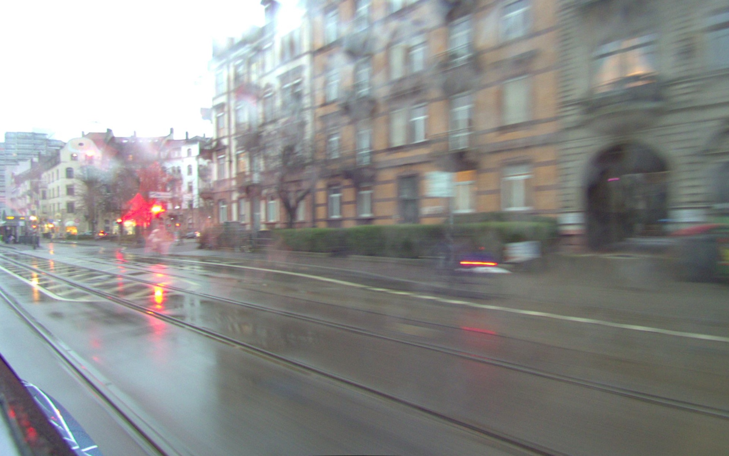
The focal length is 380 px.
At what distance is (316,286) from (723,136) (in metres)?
15.3

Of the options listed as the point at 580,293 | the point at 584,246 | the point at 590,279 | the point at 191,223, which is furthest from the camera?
the point at 191,223

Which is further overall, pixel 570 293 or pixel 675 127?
pixel 675 127

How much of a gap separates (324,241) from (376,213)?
547 centimetres

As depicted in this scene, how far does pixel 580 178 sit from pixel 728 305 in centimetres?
941

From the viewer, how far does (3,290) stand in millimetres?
9681

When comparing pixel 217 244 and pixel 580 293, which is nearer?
pixel 580 293

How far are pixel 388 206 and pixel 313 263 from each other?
8353mm

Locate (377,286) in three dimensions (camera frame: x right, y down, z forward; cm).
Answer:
(72, 220, 1441)

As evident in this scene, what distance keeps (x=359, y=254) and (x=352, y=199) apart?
26.1 feet

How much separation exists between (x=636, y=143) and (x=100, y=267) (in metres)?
21.7

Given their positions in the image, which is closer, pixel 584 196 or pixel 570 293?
pixel 570 293

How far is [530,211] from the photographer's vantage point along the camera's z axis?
15.7 m

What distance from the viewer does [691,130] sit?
40.7 feet

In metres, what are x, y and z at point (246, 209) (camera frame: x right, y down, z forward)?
(-9.05, -1.33, 30.70)

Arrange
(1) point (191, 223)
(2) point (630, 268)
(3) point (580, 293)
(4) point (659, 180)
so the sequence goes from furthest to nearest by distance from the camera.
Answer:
(1) point (191, 223)
(4) point (659, 180)
(2) point (630, 268)
(3) point (580, 293)

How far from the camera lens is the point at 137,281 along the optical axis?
10429mm

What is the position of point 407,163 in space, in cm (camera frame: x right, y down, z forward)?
(258, -328, 2010)

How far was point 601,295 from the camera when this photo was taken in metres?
7.17

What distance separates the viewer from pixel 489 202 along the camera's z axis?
56.3 ft

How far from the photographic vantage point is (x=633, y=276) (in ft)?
29.5

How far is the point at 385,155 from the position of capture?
2108 centimetres

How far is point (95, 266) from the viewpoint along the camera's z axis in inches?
596
